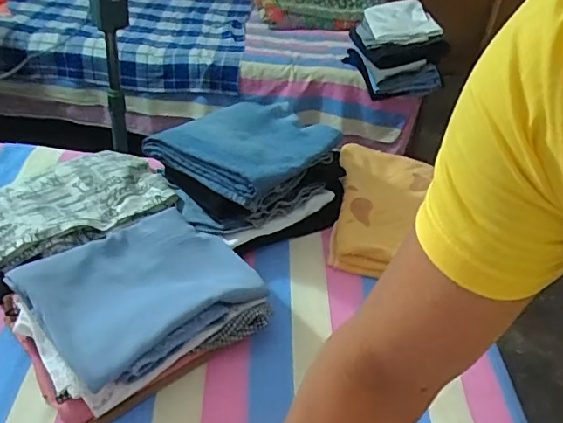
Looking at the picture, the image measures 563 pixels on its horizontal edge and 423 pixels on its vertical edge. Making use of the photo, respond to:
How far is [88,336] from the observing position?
1.889ft

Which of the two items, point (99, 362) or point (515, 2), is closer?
point (99, 362)

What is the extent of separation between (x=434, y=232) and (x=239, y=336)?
0.417 m

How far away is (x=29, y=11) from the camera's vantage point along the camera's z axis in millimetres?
1630

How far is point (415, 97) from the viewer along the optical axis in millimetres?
1572

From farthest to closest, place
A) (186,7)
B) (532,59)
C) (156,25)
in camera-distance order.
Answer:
(186,7)
(156,25)
(532,59)

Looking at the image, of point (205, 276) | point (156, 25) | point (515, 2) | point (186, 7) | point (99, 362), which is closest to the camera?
point (99, 362)

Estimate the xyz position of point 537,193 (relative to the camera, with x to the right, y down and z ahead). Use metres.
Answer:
(0.111, -0.008, 0.224)

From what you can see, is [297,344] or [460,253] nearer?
[460,253]

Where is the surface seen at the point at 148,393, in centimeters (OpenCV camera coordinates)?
(-15.4, 21.1, 59.0)

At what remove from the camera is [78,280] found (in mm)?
638

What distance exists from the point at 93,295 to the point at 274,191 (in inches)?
11.51

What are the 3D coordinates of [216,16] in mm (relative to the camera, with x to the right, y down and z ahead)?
(-241, -718, 1875)

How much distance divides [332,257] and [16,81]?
3.956 feet

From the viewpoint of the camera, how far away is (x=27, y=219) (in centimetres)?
72.4

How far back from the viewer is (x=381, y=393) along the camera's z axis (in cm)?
31.3

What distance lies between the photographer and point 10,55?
1.482 metres

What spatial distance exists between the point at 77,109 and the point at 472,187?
1571 mm

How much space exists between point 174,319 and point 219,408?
12.3cm

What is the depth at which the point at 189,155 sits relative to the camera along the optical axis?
2.514 feet

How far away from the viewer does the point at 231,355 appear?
63.8 cm

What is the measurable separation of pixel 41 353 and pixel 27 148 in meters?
0.486

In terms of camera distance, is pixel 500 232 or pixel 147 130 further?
pixel 147 130
